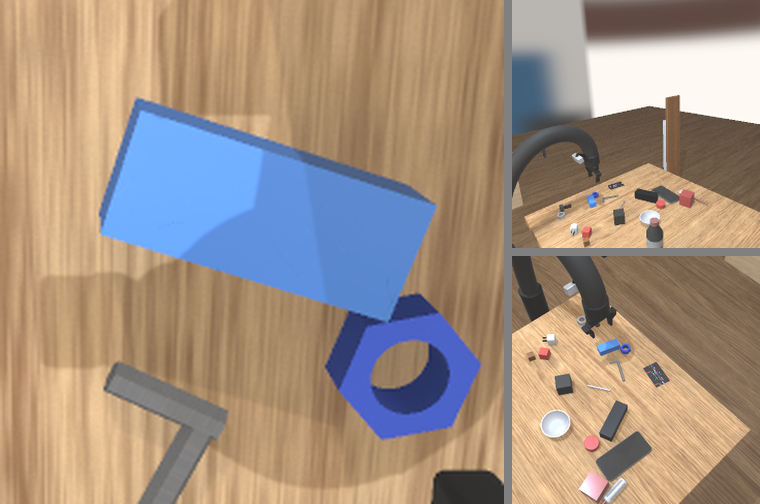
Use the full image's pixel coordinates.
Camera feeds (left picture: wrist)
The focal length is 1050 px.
* **the hex key @ (154, 500) z distance from camera:** 28.5 centimeters
* **lens-to-nut @ (410, 399) distance:** 28.7 centimeters
* **nearer item, the spot at pixel (281, 465) vs the block @ (262, 210):** the block @ (262, 210)
* **sensor-to-spot at pixel (184, 1) distance:** 25.9 centimeters
* **the block @ (262, 210) to the spot at pixel (500, 179) dist:** 7.0 centimeters
